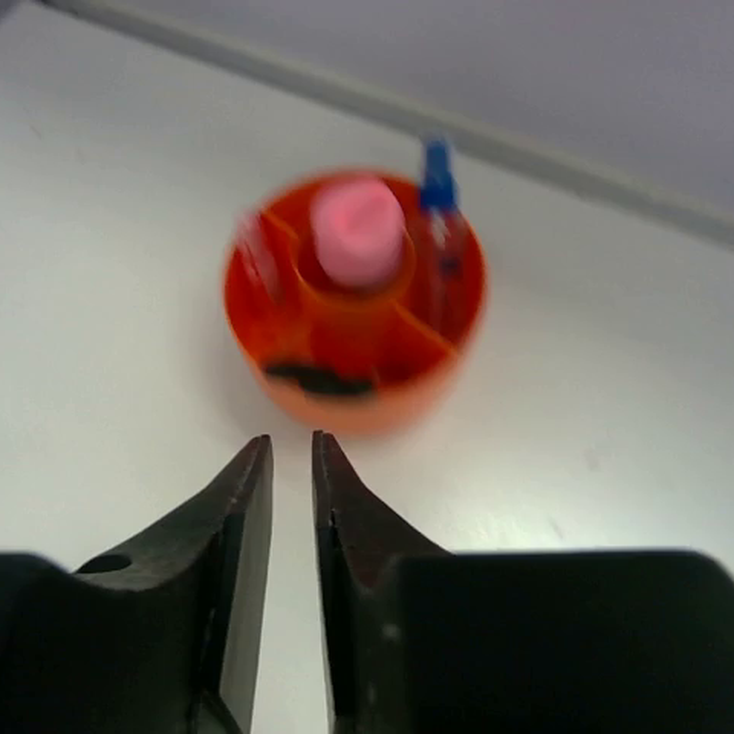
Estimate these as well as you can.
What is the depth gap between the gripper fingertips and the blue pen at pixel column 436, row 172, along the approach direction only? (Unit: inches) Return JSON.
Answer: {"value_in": 8.2}
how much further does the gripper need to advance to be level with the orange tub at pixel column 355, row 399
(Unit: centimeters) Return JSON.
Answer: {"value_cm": 10.5}
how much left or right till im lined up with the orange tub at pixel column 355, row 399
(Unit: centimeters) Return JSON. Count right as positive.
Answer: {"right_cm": 2.7}
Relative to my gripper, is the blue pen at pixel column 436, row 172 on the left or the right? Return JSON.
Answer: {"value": "right"}
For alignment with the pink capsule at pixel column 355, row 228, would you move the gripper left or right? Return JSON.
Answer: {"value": "right"}
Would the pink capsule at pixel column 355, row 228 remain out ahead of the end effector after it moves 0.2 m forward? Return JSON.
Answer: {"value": false}
